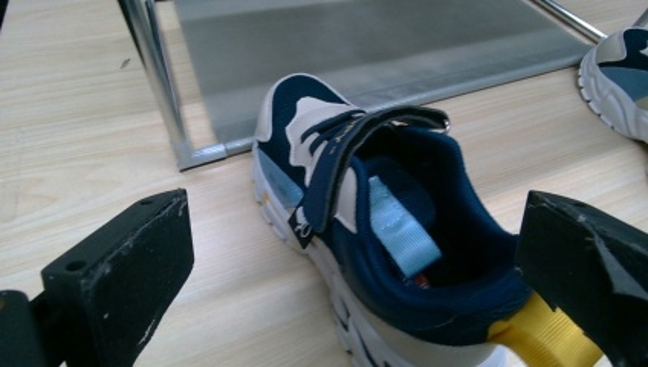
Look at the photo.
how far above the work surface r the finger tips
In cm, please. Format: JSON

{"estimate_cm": 10.8}

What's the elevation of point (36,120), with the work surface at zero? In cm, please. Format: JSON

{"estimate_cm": 0.0}

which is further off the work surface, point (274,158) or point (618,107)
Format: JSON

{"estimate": "point (274,158)"}

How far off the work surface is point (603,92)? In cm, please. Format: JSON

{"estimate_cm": 1.6}

